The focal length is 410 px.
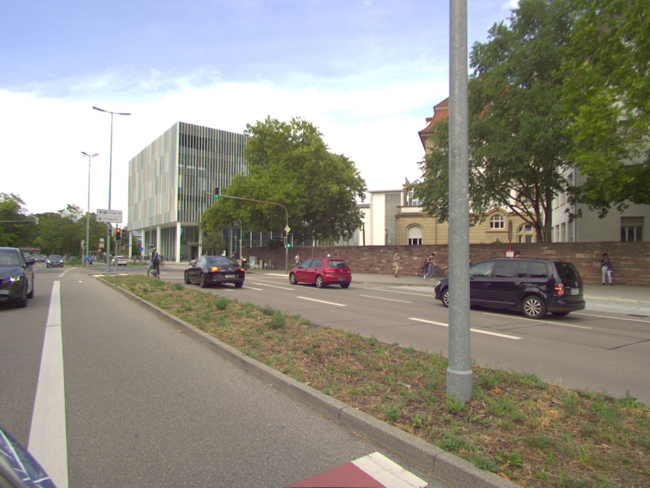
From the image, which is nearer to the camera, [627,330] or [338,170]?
[627,330]

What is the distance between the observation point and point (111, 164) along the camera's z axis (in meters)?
31.6

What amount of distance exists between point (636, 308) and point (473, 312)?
6617mm

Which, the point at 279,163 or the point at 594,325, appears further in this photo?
the point at 279,163

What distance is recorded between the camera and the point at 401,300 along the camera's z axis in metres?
15.3

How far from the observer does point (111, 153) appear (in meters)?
31.6

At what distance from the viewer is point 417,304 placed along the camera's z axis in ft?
46.2

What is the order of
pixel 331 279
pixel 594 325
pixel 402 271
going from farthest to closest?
1. pixel 402 271
2. pixel 331 279
3. pixel 594 325

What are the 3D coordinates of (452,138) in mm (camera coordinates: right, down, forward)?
(1200, -961, 3804)

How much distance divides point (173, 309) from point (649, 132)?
17.7 metres

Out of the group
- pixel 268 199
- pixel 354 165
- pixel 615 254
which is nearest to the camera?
pixel 615 254

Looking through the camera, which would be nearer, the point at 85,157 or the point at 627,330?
the point at 627,330

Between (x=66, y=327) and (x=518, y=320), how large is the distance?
1053 cm

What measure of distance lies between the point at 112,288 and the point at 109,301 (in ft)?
15.9

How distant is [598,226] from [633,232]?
4.70m

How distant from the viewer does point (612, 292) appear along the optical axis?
10.2 meters

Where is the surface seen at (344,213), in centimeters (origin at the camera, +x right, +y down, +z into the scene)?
(221, -341, 4612)

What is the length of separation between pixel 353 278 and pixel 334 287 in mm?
981

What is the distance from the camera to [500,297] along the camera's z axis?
454 inches

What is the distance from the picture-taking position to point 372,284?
2427 centimetres

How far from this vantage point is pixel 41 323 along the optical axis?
8.81m

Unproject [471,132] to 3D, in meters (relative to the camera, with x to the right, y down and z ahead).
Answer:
(1.40, -1.04, 3.85)

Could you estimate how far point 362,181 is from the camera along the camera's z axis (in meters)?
42.7
